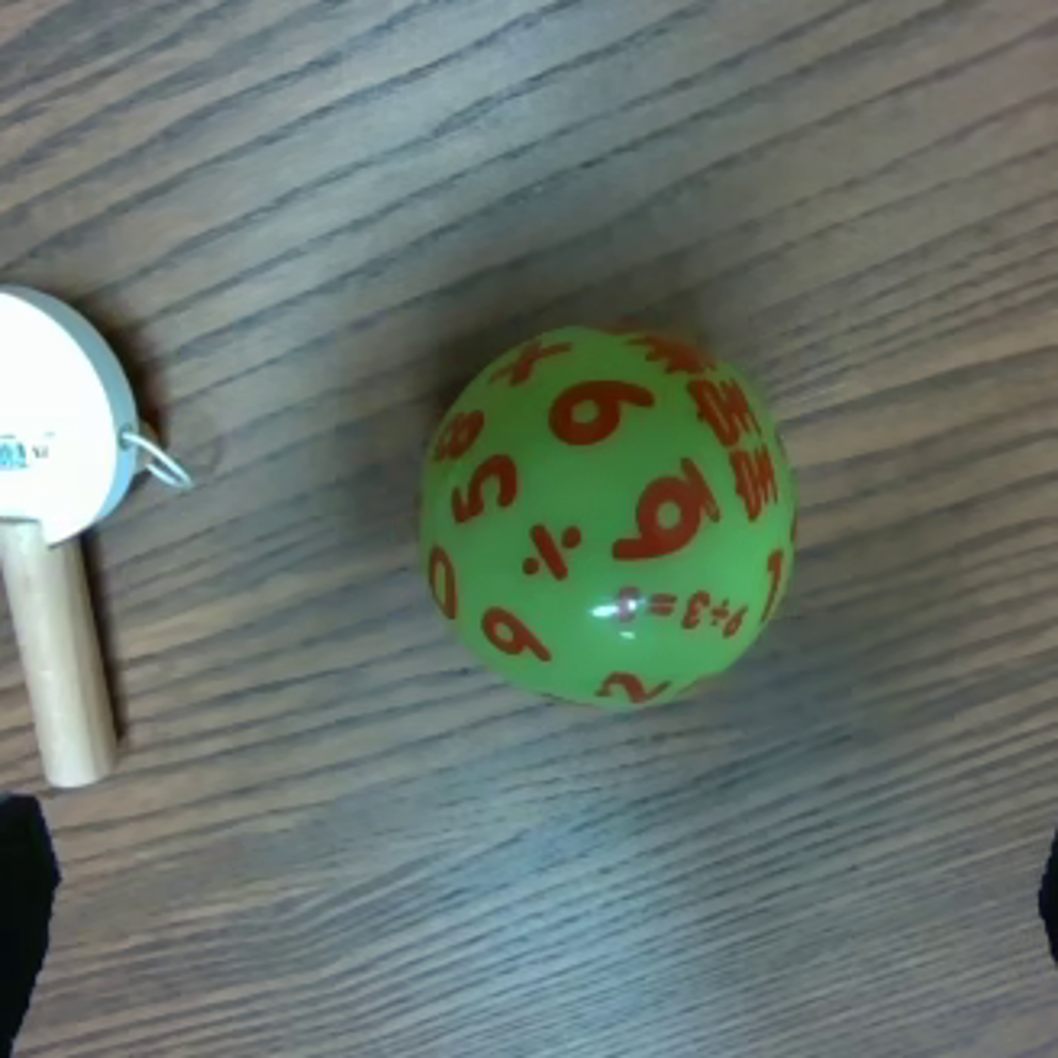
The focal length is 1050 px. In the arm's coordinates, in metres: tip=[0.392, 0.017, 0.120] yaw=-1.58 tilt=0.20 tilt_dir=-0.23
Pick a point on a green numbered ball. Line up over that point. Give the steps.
Green numbered ball: pixel (611, 479)
Where the gripper would land: (515, 606)
Gap right in the image: about 0.014 m
Gap up in the image: about 0.020 m
Image right, in the arm's axes = (cos(yaw), sin(yaw)) = (cos(-1.58), sin(-1.58)) = (-0.009, -1.000)
Image up, in the arm's axes = (-sin(yaw), cos(yaw)) = (1.000, -0.009)
Move = gap right * image right + gap up * image up = 0.014 * (-0.009, -1.000) + 0.020 * (1.000, -0.009) = (0.020, -0.014) m
Target = tip + move = (0.392, 0.017) + (0.020, -0.014) = (0.412, 0.003) m
Length of the move = sqrt(0.020^2 + (-0.014)^2) = 0.024 m
Lined up already (within 0.02 m)? 0.024 >= 0.02, so no
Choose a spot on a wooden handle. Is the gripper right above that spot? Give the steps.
Wooden handle: pixel (43, 569)
Where the gripper would land: (515, 606)
Gap right in the image: about -0.092 m
Gap up in the image: about -0.010 m (measured parallel to the ground, though from here the point appears above the landing spot)
Image right, in the arm's axes = (cos(yaw), sin(yaw)) = (cos(-1.58), sin(-1.58)) = (-0.009, -1.000)
Image up, in the arm's axes = (-sin(yaw), cos(yaw)) = (1.000, -0.009)
Move = gap right * image right + gap up * image up = -0.092 * (-0.009, -1.000) + (-0.010) * (1.000, -0.009) = (-0.009, 0.092) m
Target = tip + move = (0.392, 0.017) + (-0.009, 0.092) = (0.383, 0.109) m
Length of the move = sqrt((-0.009)^2 + 0.092^2) = 0.092 m
Lined up (within 0.02 m)? 0.092 >= 0.02, so no
